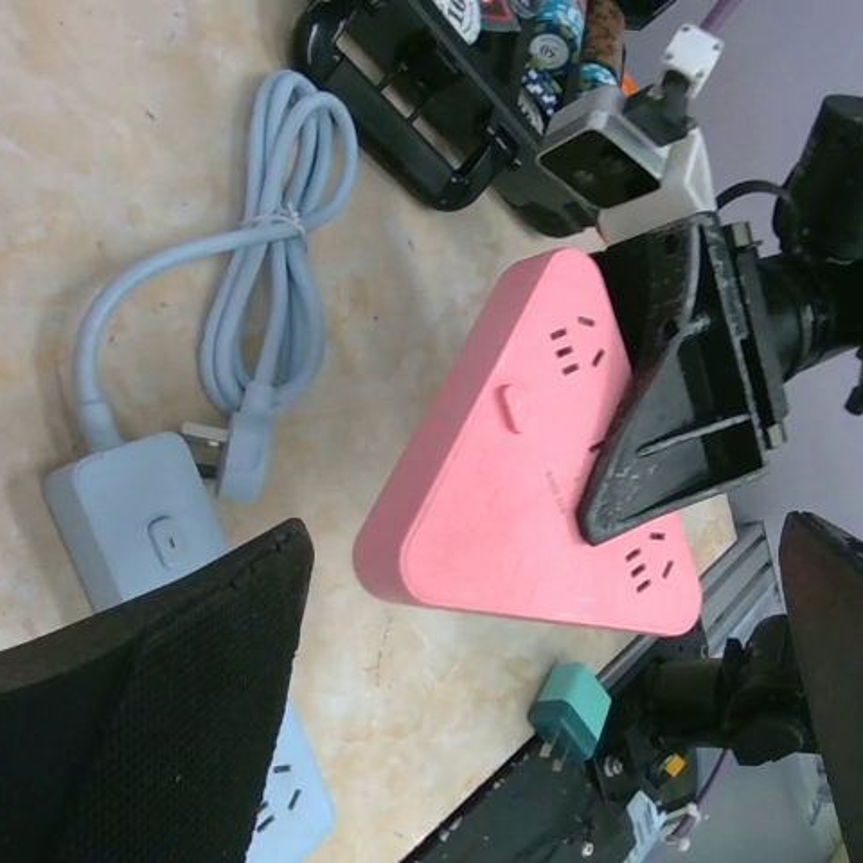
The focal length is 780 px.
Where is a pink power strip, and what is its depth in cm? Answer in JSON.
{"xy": [471, 543], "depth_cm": 23.6}
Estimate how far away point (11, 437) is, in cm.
26.6
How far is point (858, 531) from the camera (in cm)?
79.6
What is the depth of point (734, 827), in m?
0.662
